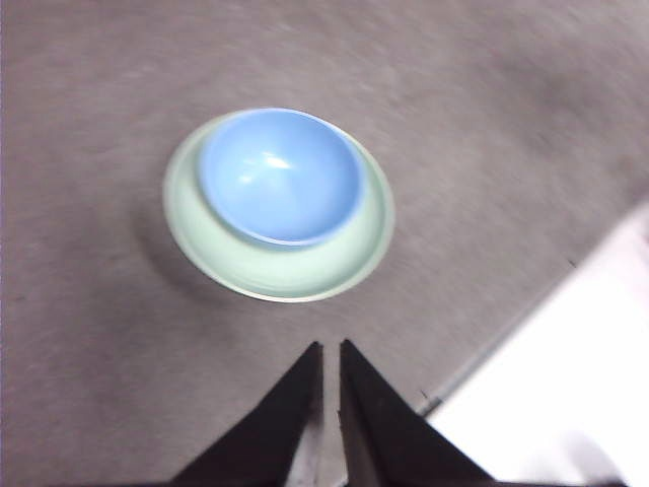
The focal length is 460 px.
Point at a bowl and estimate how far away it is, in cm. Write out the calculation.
Position in the image: (279, 175)
Endpoints: (199, 156), (361, 196)
Apparent size = √((361 − 199)² + (196 − 156)²) = 167 px
Physical size ≈ 14.5 cm
Distance from the camera = focal length × physical size ÷ apparent size = 460 × 14.5 ÷ 167 = 39.9 cm
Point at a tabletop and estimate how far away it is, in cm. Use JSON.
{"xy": [91, 335], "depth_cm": 35.3}
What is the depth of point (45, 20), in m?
0.48
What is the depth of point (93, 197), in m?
0.40
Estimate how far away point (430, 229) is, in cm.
45.8
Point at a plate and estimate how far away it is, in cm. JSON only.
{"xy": [294, 279], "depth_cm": 39.9}
